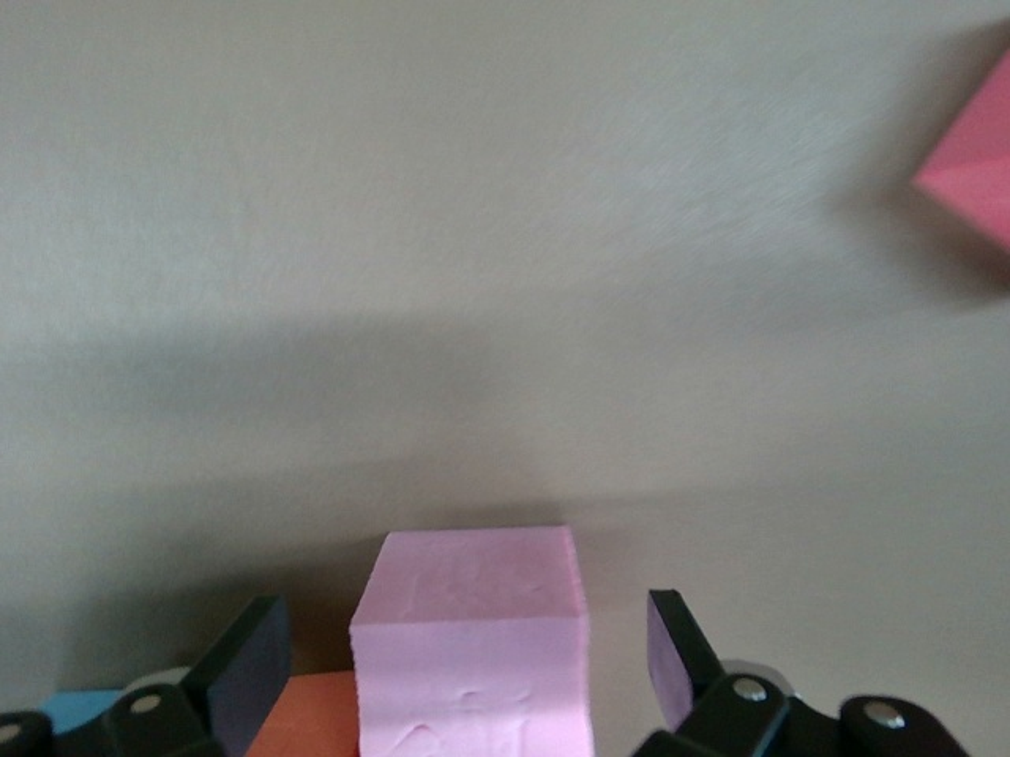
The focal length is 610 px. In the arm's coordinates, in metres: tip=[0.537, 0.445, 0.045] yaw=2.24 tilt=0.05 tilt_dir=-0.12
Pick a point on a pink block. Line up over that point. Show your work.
Pink block: pixel (469, 639)
Going straight down, the gripper lands at: (468, 603)
Offset right in the picture ≈ 0.003 m
Offset up in the picture ≈ 0.000 m
Picture right, in the arm's axes = (cos(yaw), sin(yaw)) = (cos(2.24), sin(2.24)) = (-0.620, 0.784)
Picture up, in the arm's axes = (-sin(yaw), cos(yaw)) = (-0.784, -0.620)
Move = offset right * picture right + offset up * picture up = 0.003 * (-0.620, 0.784) + 0.000 * (-0.784, -0.620) = (-0.002, 0.002) m
New position = tip + move = (0.537, 0.445) + (-0.002, 0.002) = (0.535, 0.447) m
Distance to move = sqrt((-0.002)^2 + 0.002^2) = 0.003 m
Lined up already (within 0.02 m)? 0.003 < 0.02, so yes
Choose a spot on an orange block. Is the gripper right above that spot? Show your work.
Orange block: pixel (302, 718)
Going straight down, the gripper lands at: (468, 603)
Offset right in the picture ≈ -0.055 m
Offset up in the picture ≈ -0.051 m
Picture right, in the arm's axes = (cos(yaw), sin(yaw)) = (cos(2.24), sin(2.24)) = (-0.620, 0.784)
Picture up, in the arm's axes = (-sin(yaw), cos(yaw)) = (-0.784, -0.620)
Move = offset right * picture right + offset up * picture up = -0.055 * (-0.620, 0.784) + (-0.051) * (-0.784, -0.620) = (0.074, -0.012) m
New position = tip + move = (0.537, 0.445) + (0.074, -0.012) = (0.611, 0.433) m
Distance to move = sqrt(0.074^2 + (-0.012)^2) = 0.075 m
Lined up (within 0.02 m)? 0.075 >= 0.02, so no
